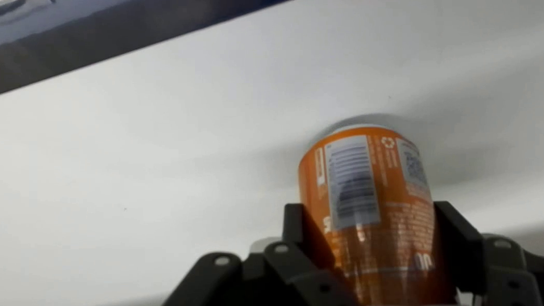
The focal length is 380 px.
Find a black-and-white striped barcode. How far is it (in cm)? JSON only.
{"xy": [353, 198], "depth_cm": 14.0}
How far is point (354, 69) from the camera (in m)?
0.14
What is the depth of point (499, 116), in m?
0.16
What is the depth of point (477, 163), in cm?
19.0
